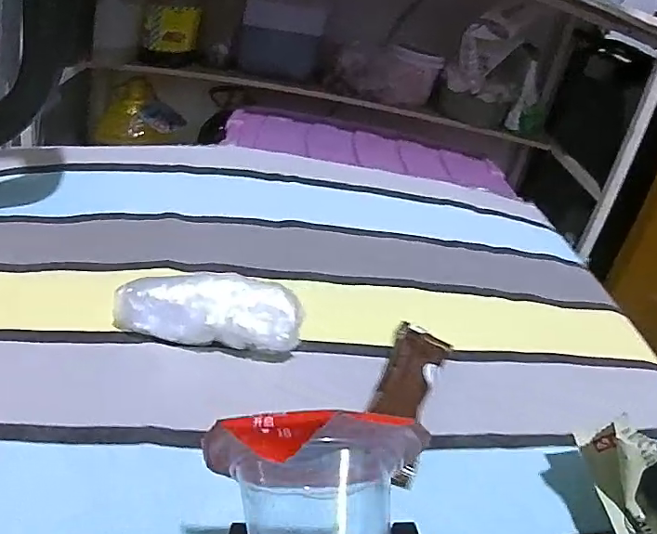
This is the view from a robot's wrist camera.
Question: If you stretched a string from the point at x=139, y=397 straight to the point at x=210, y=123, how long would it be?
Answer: roughly 42.2 inches

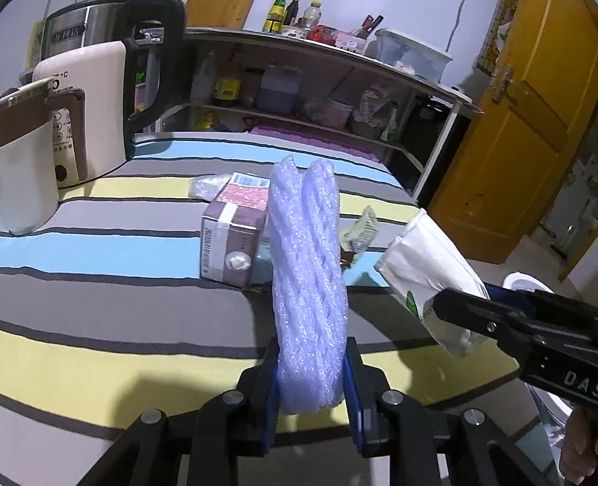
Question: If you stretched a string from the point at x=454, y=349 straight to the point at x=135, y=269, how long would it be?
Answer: roughly 8.9 inches

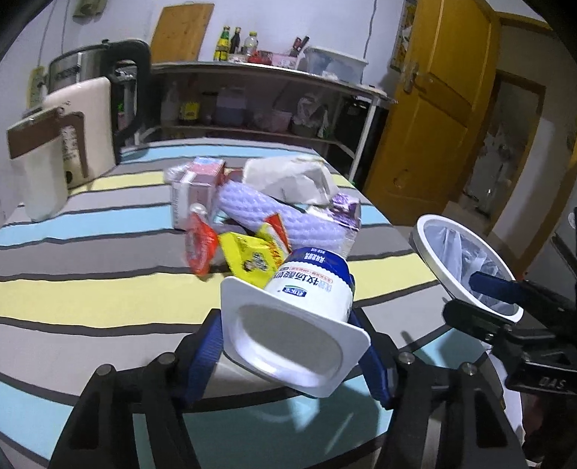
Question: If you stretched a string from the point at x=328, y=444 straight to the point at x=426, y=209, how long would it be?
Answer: roughly 65.5 inches

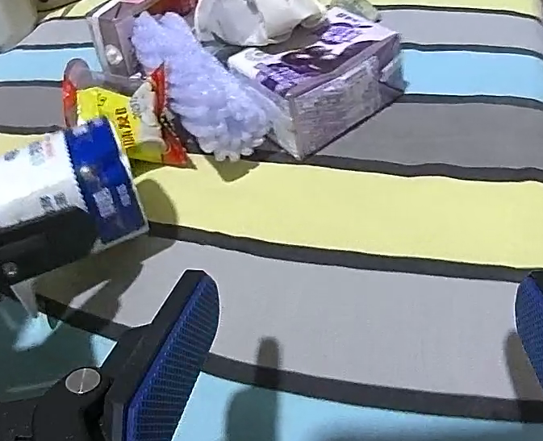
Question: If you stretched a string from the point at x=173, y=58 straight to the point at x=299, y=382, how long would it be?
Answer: roughly 6.5 inches

